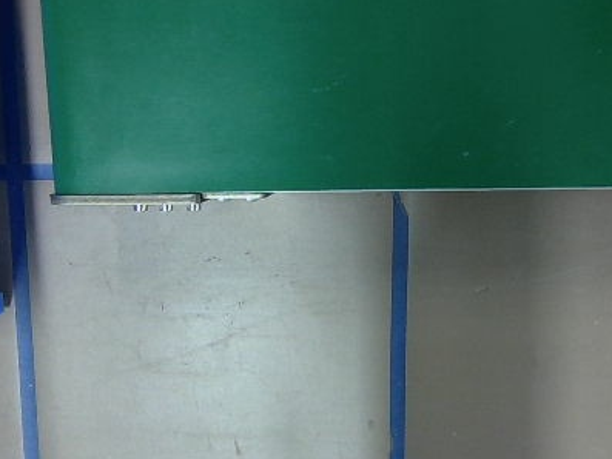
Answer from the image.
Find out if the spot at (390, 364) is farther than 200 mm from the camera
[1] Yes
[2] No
1
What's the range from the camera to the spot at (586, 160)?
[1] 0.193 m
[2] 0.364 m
2
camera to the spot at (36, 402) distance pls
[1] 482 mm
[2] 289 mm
1
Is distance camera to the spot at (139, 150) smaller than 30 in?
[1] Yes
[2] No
1
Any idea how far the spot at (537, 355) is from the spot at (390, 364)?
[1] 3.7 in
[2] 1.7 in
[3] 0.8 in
1
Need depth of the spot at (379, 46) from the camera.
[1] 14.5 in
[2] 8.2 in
1
